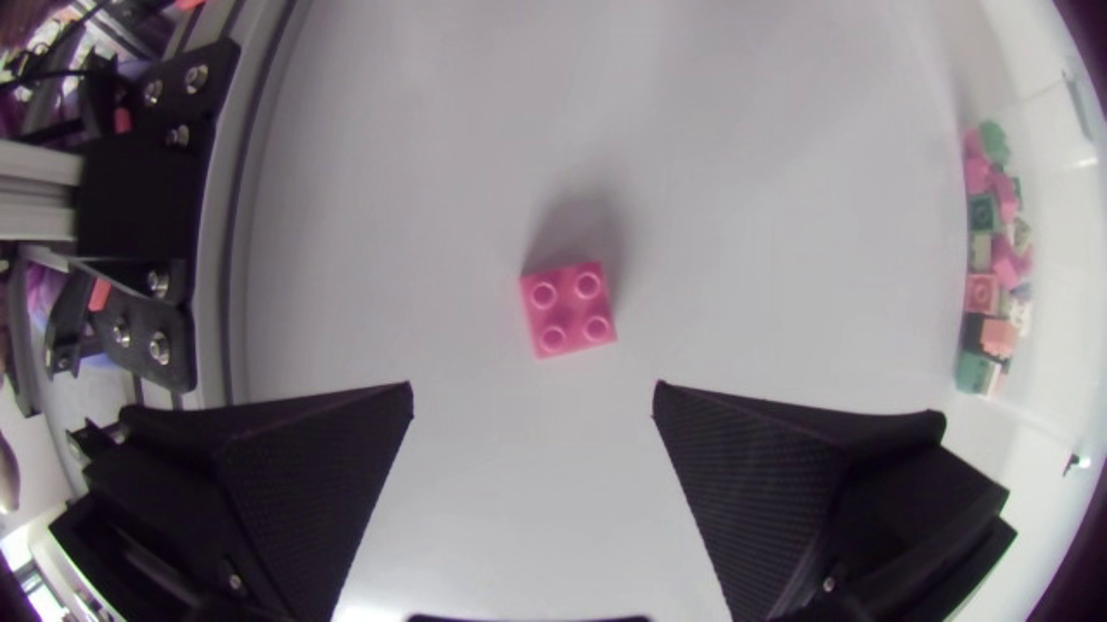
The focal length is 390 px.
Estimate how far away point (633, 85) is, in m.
0.158
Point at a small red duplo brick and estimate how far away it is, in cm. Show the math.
Pixel: (566, 299)
Endpoints: (528, 318), (609, 301)
Span in the image = √((609 - 528)² + (318 - 301)²) = 83 px
Actual span ≈ 3.0 cm
Depth = focal length · actual span / span in the image = 390 · 3.0 / 83 = 14.1 cm
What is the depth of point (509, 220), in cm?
16.0
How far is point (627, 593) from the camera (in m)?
0.174
